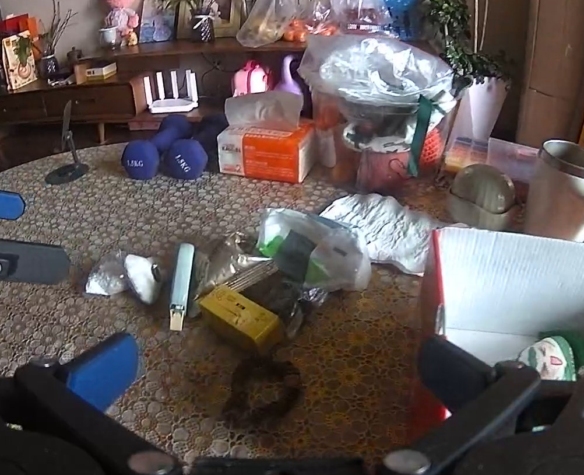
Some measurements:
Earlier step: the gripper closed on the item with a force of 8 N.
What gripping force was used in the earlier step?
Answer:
8 N
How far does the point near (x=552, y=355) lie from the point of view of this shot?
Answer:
~294 mm
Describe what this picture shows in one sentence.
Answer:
Robot gripper fingers reach over a round table with a patterned cloth, cluttered with plastic packaging, small boxes, dumbbells, tissues and a metal container, with a wooden shelf behind.
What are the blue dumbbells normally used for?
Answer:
Strength exercise
